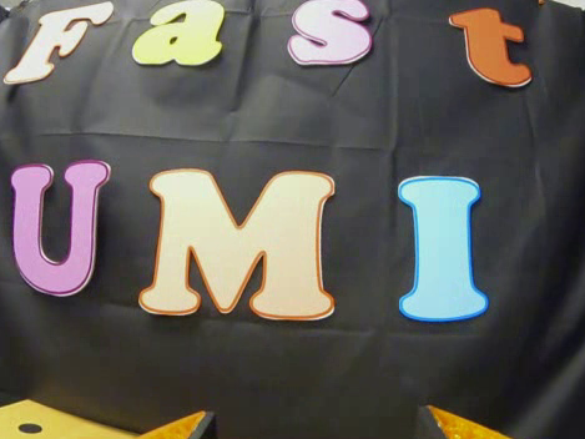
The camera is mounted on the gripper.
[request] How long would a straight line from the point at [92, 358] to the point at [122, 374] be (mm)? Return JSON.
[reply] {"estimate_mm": 72}
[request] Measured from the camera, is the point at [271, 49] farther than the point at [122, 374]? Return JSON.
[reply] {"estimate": true}
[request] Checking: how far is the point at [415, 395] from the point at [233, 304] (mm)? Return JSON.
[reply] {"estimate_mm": 385}
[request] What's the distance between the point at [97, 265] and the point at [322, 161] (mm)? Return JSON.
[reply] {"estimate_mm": 485}
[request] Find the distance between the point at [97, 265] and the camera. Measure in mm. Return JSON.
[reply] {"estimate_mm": 699}
